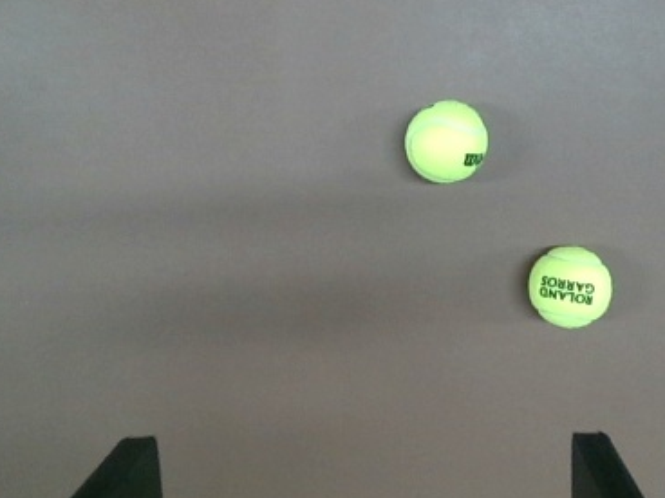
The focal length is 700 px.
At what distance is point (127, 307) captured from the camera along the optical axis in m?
0.682

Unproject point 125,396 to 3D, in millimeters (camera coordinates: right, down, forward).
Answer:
(-194, 139, 704)

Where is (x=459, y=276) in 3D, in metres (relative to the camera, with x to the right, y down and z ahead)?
(0.115, 0.025, 0.626)

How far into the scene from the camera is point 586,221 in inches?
23.46

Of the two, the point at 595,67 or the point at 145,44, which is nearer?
the point at 595,67

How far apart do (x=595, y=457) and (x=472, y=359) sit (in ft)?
1.697

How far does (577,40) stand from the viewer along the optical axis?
0.562m

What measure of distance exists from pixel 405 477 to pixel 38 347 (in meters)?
0.369

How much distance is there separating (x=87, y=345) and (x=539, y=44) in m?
0.500

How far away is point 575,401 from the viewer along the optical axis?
0.635m

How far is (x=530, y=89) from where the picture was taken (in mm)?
578

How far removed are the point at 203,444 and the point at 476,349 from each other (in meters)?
0.278

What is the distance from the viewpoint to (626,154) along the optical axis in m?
0.577

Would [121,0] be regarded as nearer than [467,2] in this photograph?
No

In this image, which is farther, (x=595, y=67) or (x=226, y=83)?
(x=226, y=83)

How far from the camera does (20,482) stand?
74.1cm

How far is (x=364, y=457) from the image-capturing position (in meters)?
0.681

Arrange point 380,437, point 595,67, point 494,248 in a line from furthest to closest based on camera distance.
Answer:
1. point 380,437
2. point 494,248
3. point 595,67

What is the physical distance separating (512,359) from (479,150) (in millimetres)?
206

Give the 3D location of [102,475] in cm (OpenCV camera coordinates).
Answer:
(-4.3, 4.3, 14.2)

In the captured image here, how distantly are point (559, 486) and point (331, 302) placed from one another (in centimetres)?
27.7

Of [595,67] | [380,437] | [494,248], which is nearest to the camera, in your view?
[595,67]

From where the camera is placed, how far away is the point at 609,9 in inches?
21.73
